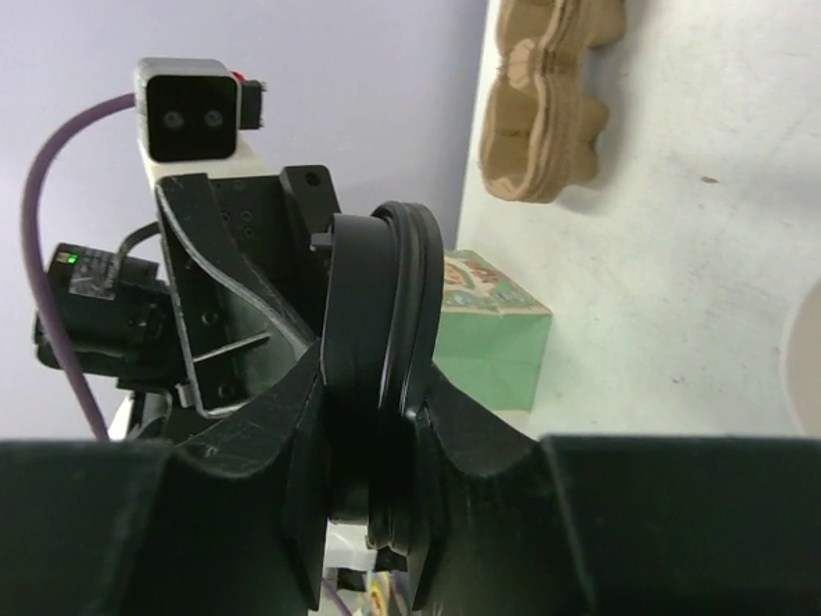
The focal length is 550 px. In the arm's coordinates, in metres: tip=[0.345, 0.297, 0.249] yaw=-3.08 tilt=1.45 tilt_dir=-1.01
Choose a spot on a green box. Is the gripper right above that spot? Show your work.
Green box: at (495, 325)
Spot straight below the gripper: (815, 358)
Gap right in the picture ~ -0.312 m
Gap up in the picture ~ 0.047 m
Picture right, in the arm's axes = (cos(yaw), sin(yaw)) = (cos(-3.08), sin(-3.08)) = (-0.998, -0.062)
Picture up, in the arm's axes = (-sin(yaw), cos(yaw)) = (0.062, -0.998)
Move = gap right * picture right + gap up * picture up = -0.312 * (-0.998, -0.062) + 0.047 * (0.062, -0.998) = (0.314, -0.028) m
Goal = tip + move = (0.345, 0.297) + (0.314, -0.028) = (0.659, 0.269) m
Distance to move = sqrt(0.314**2 + (-0.028)**2) = 0.315 m
Lined up (within 0.02 m)? 0.315 >= 0.02, so no
